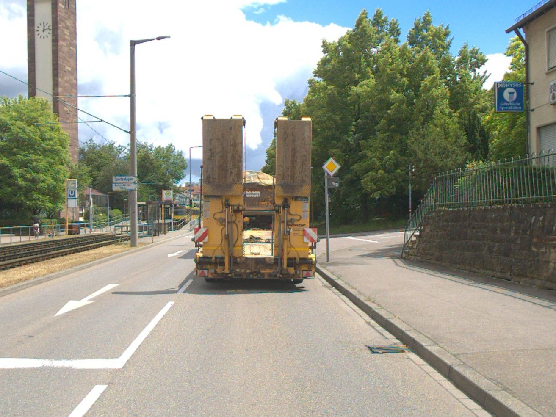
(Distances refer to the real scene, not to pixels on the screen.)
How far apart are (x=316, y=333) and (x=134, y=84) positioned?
26.0 m

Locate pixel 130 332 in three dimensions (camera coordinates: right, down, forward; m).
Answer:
(-1.96, 1.57, 9.01)

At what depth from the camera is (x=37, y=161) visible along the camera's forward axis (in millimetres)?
56035

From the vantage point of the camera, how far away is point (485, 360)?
6.83 m

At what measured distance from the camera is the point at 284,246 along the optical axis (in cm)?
1391

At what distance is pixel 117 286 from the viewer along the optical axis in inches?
588

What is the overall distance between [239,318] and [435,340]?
344cm

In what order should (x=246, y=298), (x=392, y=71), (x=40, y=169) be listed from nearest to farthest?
(x=246, y=298) → (x=392, y=71) → (x=40, y=169)

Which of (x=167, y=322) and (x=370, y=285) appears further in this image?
(x=370, y=285)

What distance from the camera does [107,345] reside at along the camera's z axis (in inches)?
319

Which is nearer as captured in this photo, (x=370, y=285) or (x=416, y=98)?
(x=370, y=285)

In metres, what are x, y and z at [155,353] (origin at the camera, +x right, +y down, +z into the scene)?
(-1.39, 1.56, 7.67)

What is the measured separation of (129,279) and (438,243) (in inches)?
324

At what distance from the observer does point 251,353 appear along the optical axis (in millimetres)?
7847

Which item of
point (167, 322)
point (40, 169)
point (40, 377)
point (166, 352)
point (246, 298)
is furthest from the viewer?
point (40, 169)

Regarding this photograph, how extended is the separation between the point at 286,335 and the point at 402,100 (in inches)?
1411

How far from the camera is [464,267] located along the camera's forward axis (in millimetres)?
16328

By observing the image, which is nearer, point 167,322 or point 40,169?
point 167,322

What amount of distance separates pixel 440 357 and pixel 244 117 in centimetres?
771

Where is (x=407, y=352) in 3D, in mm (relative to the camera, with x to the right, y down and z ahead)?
(1481, 1572, 7889)

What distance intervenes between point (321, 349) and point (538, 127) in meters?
18.9

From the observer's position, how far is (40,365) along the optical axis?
6.96 m

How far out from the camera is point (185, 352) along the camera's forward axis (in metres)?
7.78
